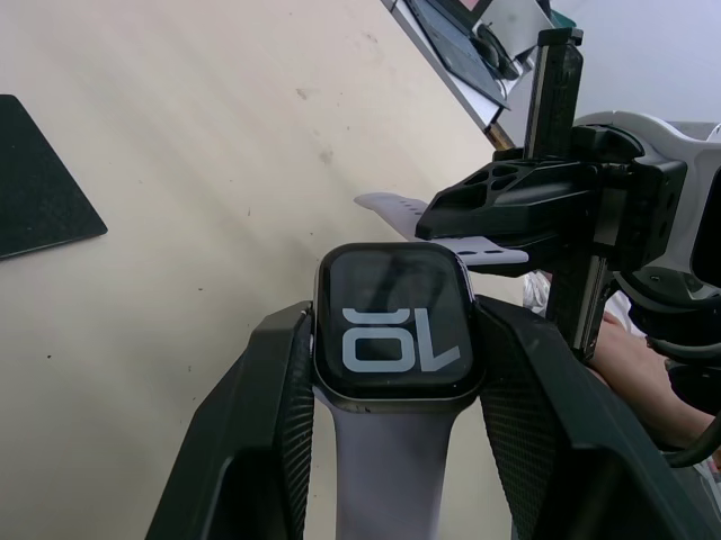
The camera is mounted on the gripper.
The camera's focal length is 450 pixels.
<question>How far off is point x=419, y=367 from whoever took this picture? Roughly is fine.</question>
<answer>approximately 0.08m</answer>
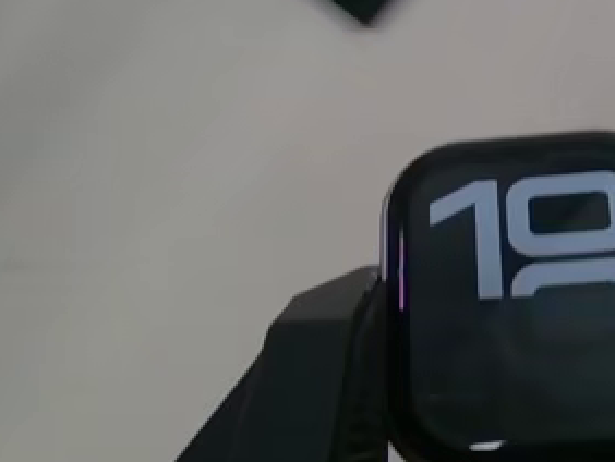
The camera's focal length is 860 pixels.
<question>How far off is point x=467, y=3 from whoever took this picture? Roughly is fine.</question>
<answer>approximately 0.17m</answer>
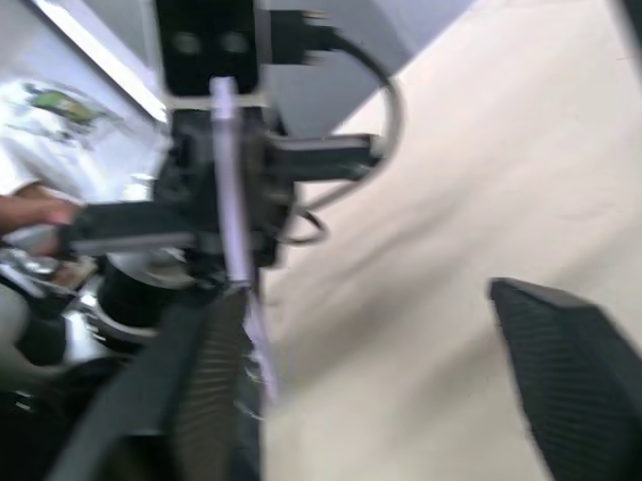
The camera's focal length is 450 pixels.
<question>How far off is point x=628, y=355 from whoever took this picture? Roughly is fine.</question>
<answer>approximately 0.07m</answer>
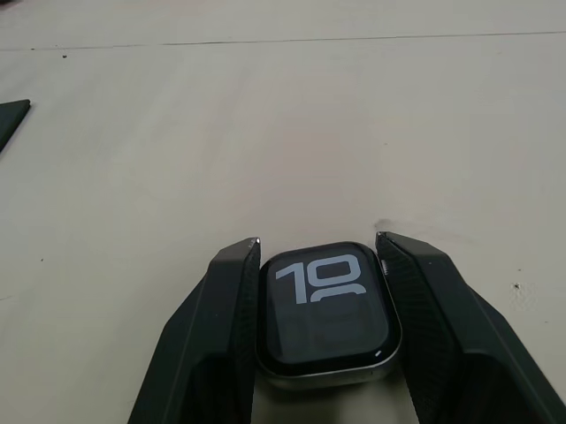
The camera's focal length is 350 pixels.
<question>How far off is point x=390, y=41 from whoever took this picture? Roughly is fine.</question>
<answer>approximately 0.21m</answer>
